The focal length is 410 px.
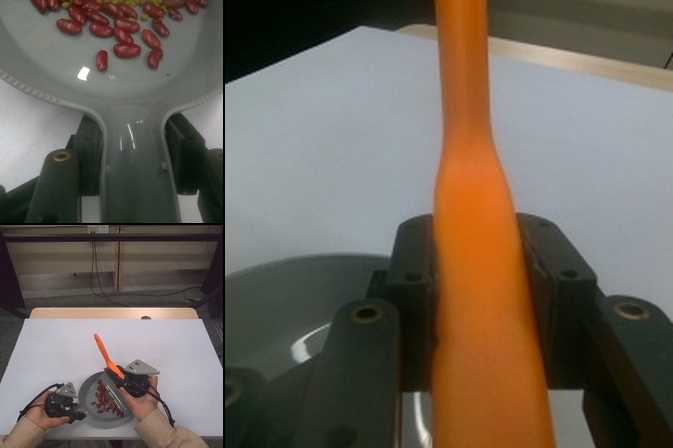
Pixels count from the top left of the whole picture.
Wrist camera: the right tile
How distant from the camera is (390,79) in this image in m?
0.41

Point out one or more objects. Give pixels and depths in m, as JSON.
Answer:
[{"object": "orange handle", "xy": [481, 243], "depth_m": 0.094}]

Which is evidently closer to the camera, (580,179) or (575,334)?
(575,334)

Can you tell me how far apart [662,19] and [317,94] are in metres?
1.22

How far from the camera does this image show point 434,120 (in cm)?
33.8

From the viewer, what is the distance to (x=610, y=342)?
0.213 feet

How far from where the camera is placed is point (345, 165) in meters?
0.29

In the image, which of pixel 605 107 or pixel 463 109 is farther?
pixel 605 107

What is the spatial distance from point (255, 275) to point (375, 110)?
22.3 centimetres

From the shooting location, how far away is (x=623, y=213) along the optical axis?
0.24 m

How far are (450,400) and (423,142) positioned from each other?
0.851 ft

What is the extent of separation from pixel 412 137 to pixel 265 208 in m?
0.12

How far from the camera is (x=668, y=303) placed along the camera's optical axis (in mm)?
195

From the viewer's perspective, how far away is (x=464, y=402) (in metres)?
0.07

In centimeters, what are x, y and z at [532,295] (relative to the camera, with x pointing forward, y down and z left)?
(8.6, 1.5, -1.7)

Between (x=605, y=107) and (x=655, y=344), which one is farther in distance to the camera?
(x=605, y=107)

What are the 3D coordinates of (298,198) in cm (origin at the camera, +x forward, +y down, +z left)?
(26.8, -1.7, 10.0)

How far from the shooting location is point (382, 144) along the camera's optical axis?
0.31m
